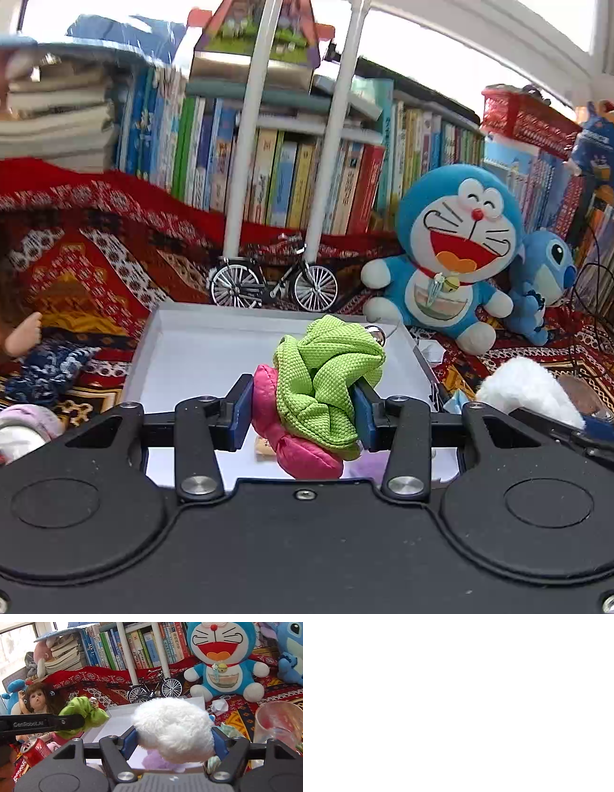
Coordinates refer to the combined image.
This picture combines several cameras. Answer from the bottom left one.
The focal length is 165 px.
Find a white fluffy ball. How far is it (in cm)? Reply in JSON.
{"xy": [174, 729], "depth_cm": 12.7}
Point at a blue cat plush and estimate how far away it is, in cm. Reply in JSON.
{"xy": [222, 655], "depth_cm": 35.9}
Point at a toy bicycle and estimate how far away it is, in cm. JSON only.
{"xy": [154, 688], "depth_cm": 51.9}
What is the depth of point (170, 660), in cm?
53.8
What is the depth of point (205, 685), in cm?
44.3
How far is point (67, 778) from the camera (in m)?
0.047
